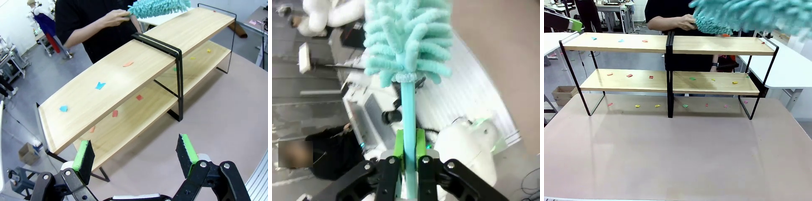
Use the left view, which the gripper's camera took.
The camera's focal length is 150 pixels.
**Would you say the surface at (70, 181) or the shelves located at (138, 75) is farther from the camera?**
shelves located at (138, 75)

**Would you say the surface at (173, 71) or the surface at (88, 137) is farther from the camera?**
surface at (173, 71)

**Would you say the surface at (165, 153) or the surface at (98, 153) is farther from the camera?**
surface at (165, 153)

